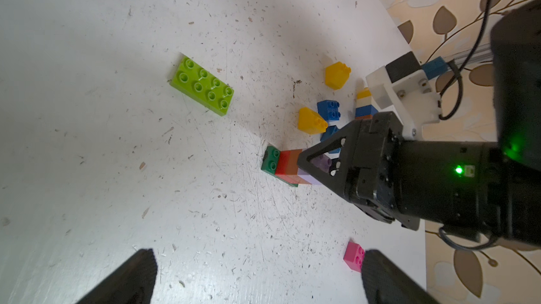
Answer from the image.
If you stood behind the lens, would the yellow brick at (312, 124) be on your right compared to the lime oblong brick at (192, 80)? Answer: yes
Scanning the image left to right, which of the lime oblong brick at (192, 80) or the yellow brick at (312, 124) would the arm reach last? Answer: the yellow brick
